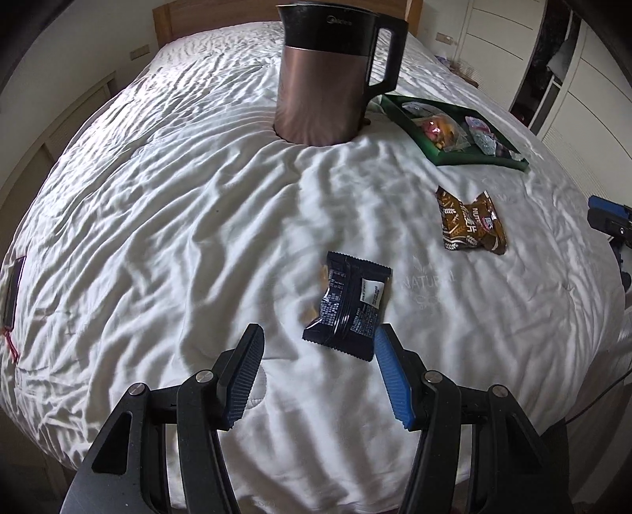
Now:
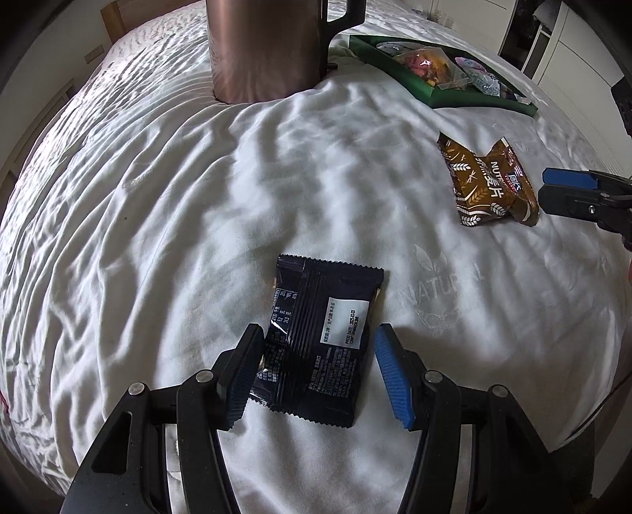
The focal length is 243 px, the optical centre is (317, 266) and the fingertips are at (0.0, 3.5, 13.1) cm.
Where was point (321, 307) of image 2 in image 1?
[356, 282]
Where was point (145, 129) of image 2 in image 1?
[225, 148]
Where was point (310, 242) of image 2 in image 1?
[351, 246]
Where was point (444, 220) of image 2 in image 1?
[433, 244]
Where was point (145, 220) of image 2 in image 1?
[233, 215]
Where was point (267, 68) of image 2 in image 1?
[320, 118]
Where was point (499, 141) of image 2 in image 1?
[482, 193]
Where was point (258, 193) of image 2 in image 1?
[319, 213]
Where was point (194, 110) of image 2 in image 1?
[264, 142]
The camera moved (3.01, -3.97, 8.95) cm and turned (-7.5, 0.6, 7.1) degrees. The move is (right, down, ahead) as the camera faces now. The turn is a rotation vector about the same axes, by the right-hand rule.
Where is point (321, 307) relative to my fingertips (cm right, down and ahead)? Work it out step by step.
Match in image 1: (356, 282)
Lens distortion: small
Corrected for the turn = (356, 282) rotated by (7.5, -0.6, -7.1) degrees = (353, 245)
Parallax in y = 245 - 307 = -62 px
Pixels from centre = 245 - 266 = -21 px
Depth = (focal length * move down - pixels from centre * move ahead) / parallax = (243 * (-3.97) - (-21) * 8.95) / (-62) = (-964.71 - (-187.95)) / (-62) = -776.76 / (-62) = 12.5 cm
Right of the camera = (x - centre x) * depth / focal length = (321 - 317) * 12.5 / 243 = 0.2 cm
Down from the camera = (y - centre y) * depth / focal length = (307 - 266) * 12.5 / 243 = 2.1 cm
From the fingertips = (right, down, depth) - fingertips = (0.2, 2.1, 12.5) - (0.0, 3.5, 13.1) = (0.2, -1.4, -0.6) cm
Would closing now pinch that exact spot? maybe
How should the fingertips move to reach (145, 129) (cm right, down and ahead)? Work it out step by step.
Match in image 1: (225, 148)
Lens distortion: too large to triangulate
Estimated depth ~ 18.1 cm
Right of the camera ~ -18.5 cm
Down from the camera ~ -14.7 cm
From the fingertips = (right, down, depth) - fingertips = (-18.5, -14.7, 18.1) - (0.0, 3.5, 13.1) = (-18.5, -18.2, 5.0) cm
Would closing now pinch that exact spot? no
